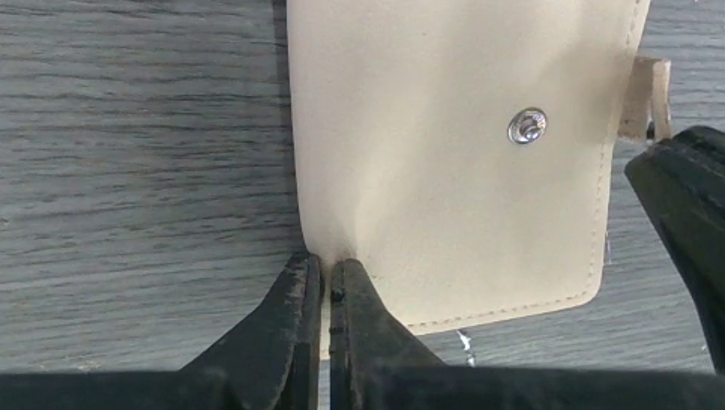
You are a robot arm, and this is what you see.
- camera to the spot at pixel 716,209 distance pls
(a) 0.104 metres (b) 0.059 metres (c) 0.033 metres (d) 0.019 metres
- (a) 0.104 metres
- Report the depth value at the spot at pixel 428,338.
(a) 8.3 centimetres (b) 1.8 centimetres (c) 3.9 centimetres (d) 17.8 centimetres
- (d) 17.8 centimetres
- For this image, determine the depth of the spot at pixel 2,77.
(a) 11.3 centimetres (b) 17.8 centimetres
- (a) 11.3 centimetres
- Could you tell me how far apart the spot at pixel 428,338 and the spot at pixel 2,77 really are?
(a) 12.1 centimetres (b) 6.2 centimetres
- (a) 12.1 centimetres
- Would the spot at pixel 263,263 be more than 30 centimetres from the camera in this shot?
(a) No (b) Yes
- (a) No
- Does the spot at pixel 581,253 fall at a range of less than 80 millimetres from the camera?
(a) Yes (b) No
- (b) No
